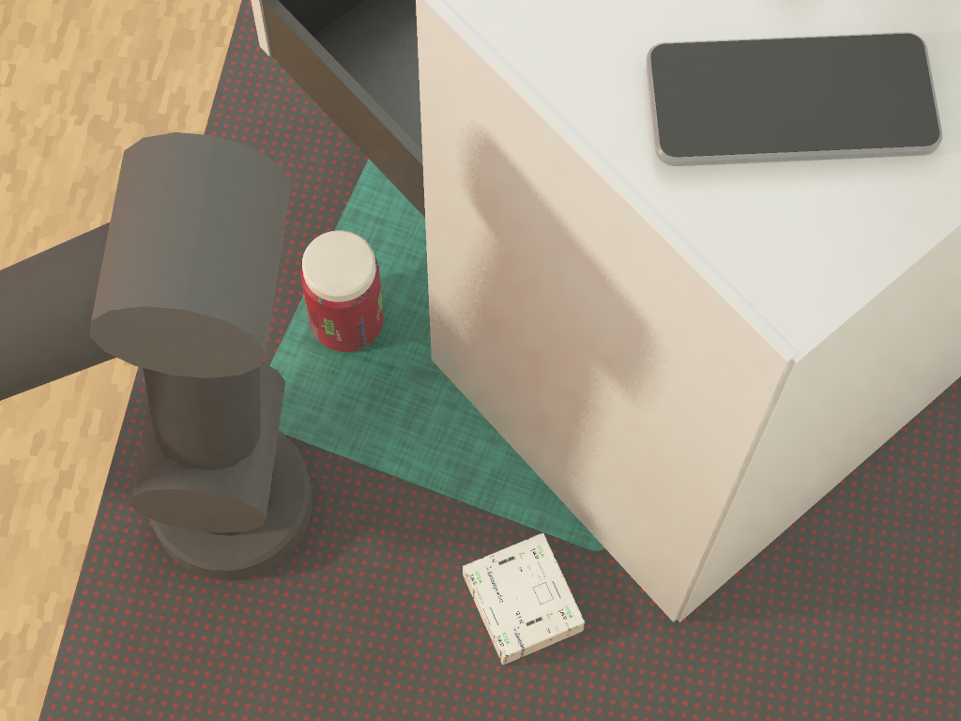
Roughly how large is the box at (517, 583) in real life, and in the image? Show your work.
Real size ~ 8.5 cm
Edges: (502, 549), (545, 646)
Size in the image = sqrt((545 - 502)**2 + (646 - 549)**2) = 106 px
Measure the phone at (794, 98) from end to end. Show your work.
Real size ~ 15.8 cm
Edges: (650, 105), (933, 92)
Size in the image = sqrt((933 - 650)**2 + (105 - 92)**2) = 283 px
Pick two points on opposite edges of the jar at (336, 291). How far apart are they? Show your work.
Real size ~ 6.1 cm
Edges: (305, 296), (380, 285)
Size in the image = sqrt((380 - 305)**2 + (296 - 285)**2) = 76 px
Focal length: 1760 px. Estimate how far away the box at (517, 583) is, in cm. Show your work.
Depth = focal length * real size / size in the image = 1760 * 8.5 / 106 = 141.1 cm
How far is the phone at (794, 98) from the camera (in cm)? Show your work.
Depth = focal length * real size / size in the image = 1760 * 15.8 / 283 = 98.3 cm
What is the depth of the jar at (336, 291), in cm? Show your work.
Depth = focal length * real size / size in the image = 1760 * 6.1 / 76 = 141.3 cm
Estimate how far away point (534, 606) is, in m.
1.40
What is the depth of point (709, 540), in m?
1.22
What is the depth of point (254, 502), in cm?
128.3
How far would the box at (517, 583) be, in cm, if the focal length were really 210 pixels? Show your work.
Depth = focal length * real size / size in the image = 210 * 8.5 / 106 = 16.8 cm
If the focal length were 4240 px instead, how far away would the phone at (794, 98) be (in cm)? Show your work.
Depth = focal length * real size / size in the image = 4240 * 15.8 / 283 = 236.7 cm
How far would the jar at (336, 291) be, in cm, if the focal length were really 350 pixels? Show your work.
Depth = focal length * real size / size in the image = 350 * 6.1 / 76 = 28.1 cm
